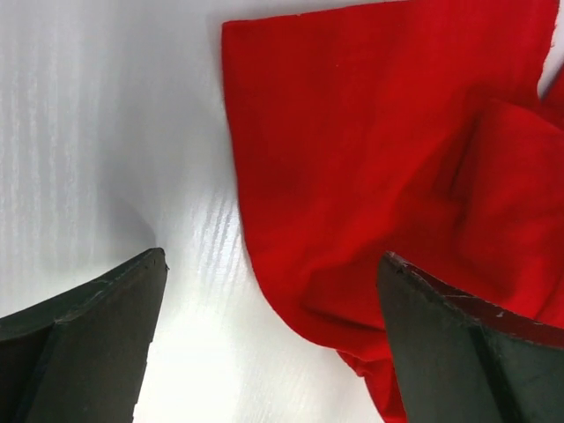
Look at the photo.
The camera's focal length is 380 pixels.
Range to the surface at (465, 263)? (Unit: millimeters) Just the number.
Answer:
182
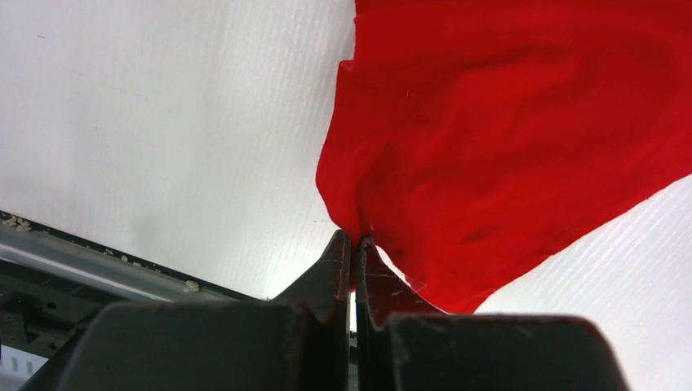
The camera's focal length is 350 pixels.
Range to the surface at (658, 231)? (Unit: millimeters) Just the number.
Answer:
178
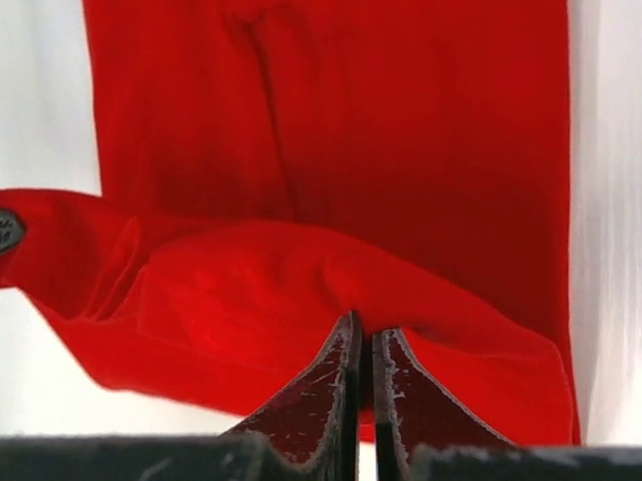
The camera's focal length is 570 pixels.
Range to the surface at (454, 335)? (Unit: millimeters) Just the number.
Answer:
159
